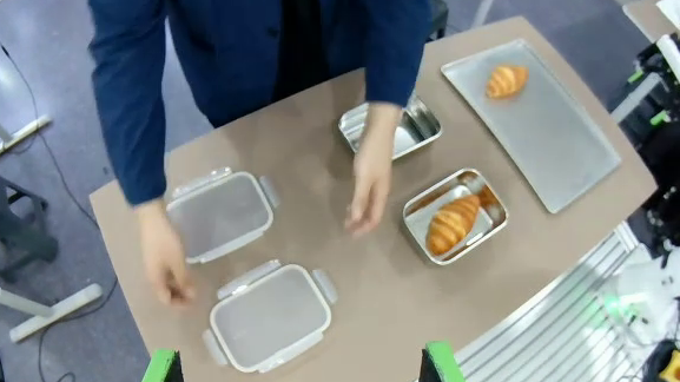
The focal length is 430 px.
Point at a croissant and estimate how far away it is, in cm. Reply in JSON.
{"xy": [450, 225], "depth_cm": 72.3}
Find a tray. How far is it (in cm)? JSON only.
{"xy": [547, 132], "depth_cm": 84.8}
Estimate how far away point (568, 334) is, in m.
0.837
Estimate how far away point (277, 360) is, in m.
0.688
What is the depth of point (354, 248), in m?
0.754
